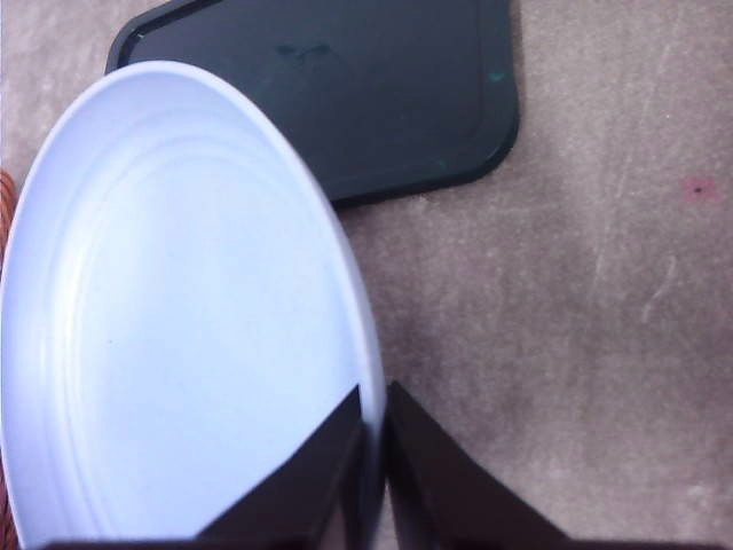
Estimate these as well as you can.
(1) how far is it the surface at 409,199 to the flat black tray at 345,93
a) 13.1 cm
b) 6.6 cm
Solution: b)
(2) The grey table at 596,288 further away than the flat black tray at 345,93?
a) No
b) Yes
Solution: a)
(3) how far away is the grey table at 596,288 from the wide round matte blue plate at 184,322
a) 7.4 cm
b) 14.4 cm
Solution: b)
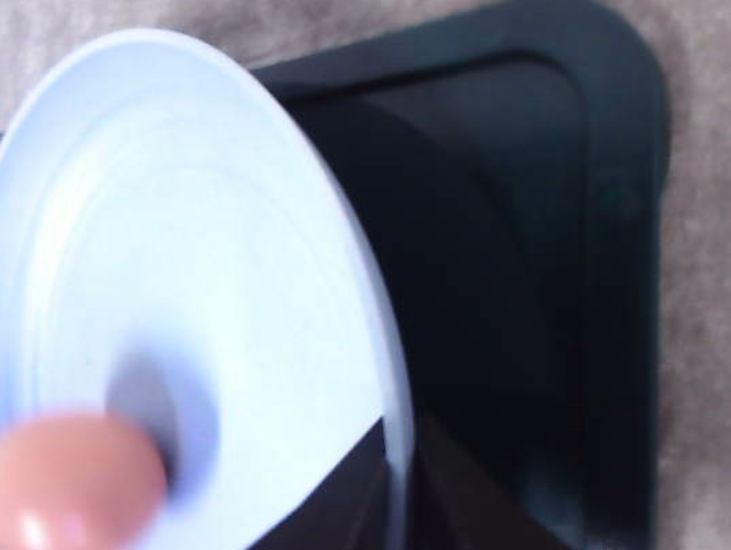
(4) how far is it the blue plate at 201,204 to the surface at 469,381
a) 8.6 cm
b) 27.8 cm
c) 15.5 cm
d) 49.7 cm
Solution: a)
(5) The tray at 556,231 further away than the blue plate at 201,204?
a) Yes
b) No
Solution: b)
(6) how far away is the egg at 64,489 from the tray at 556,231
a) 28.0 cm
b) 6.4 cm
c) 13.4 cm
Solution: c)
